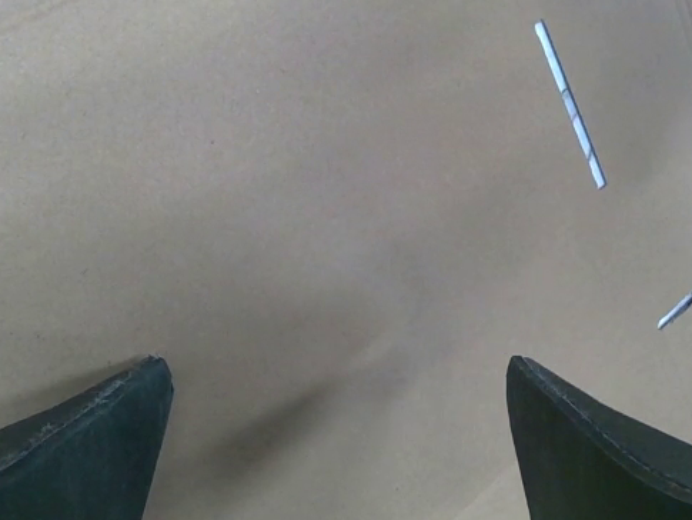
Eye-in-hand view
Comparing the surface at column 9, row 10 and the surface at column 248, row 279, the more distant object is the surface at column 248, row 279.
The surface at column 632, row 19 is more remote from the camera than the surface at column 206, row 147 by fifty-nine millimetres.
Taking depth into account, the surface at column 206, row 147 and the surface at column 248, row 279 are thirty-five millimetres apart.
